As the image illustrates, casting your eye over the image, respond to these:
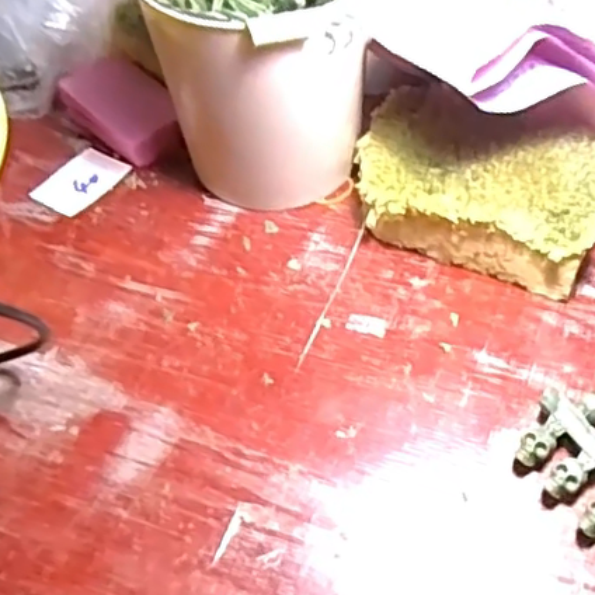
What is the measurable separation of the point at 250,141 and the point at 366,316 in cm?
10.8

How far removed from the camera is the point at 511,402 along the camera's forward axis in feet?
1.189

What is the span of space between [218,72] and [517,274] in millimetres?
175

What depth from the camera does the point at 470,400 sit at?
0.364m

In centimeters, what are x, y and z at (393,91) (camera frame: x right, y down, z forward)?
(5.5, -11.6, 45.7)

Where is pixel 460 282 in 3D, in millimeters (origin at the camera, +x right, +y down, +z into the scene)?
(84, -8, 410)

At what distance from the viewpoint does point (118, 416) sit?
0.374 m

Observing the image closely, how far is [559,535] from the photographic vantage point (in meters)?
0.322

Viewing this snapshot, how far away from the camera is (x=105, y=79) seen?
0.499 m

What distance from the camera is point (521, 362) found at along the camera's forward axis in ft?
1.237

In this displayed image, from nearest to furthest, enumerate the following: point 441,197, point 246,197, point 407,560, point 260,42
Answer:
point 407,560
point 260,42
point 441,197
point 246,197

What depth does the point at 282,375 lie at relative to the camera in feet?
1.254

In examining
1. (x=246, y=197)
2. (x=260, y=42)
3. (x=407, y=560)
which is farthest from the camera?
(x=246, y=197)

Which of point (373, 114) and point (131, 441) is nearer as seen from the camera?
point (131, 441)

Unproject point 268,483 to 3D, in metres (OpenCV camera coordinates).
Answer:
(-0.012, 0.080, 0.346)

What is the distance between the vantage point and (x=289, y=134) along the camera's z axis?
1.367 ft

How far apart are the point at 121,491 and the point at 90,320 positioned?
0.097 metres

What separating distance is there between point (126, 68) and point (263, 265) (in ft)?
0.560

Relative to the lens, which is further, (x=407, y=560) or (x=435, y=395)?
(x=435, y=395)

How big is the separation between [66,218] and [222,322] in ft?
0.381

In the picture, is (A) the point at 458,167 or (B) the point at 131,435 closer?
(B) the point at 131,435

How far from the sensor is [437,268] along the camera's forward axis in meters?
0.417

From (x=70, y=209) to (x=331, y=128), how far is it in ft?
0.496
